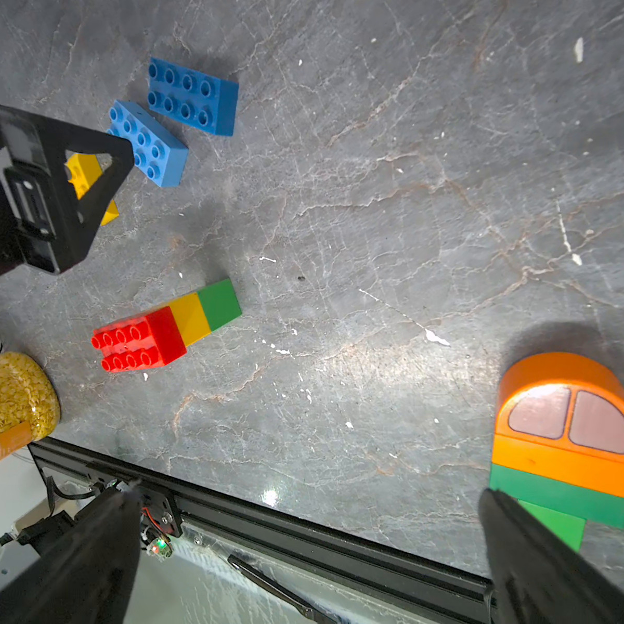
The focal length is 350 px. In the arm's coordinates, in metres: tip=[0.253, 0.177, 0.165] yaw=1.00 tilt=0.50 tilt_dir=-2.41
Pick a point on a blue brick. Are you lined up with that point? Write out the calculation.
Blue brick: pixel (192, 96)
Going straight down, the gripper lands at: (429, 319)
Error right in the picture ≈ -0.166 m
Error up in the picture ≈ 0.130 m
Picture right, in the arm's axes = (cos(yaw), sin(yaw)) = (cos(1.00), sin(1.00)) = (0.540, 0.841)
Picture up, in the arm's axes = (-sin(yaw), cos(yaw)) = (-0.841, 0.540)
Move = error right * picture right + error up * picture up = -0.166 * (0.540, 0.841) + 0.130 * (-0.841, 0.540) = (-0.199, -0.069) m
Target = tip + move = (0.253, 0.177) + (-0.199, -0.069) = (0.054, 0.108) m
Distance to move = sqrt((-0.199)^2 + (-0.069)^2) = 0.211 m
Lined up (within 0.02 m)? 0.211 >= 0.02, so no
